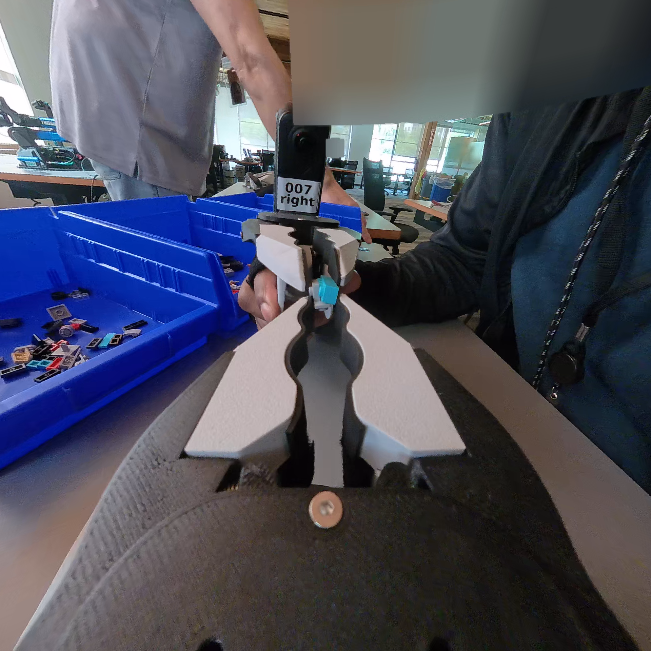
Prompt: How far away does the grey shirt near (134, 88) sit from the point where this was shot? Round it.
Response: About 71 cm

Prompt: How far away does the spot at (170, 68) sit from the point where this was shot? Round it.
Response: About 71 cm

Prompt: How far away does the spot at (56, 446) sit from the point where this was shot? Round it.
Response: About 19 cm

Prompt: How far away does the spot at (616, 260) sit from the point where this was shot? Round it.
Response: About 23 cm

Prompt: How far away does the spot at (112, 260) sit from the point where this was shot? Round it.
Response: About 33 cm

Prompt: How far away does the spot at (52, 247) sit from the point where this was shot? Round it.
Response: About 36 cm

